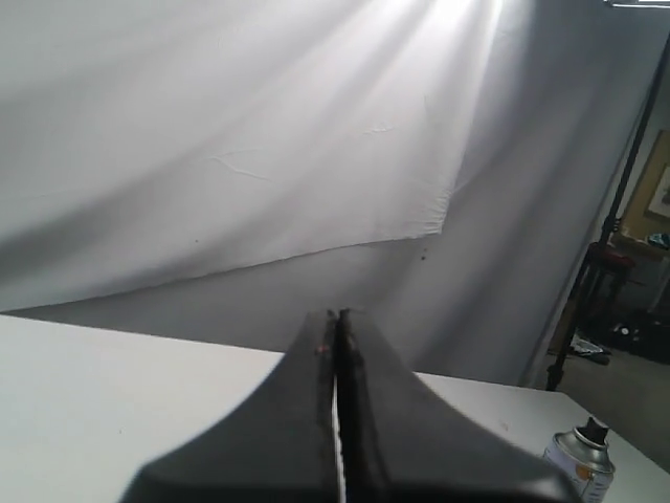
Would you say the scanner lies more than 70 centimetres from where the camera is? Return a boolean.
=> not in frame
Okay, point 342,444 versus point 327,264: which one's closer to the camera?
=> point 342,444
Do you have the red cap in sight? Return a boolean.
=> false
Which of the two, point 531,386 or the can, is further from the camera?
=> point 531,386
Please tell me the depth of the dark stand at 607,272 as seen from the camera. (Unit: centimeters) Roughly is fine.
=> 436 centimetres
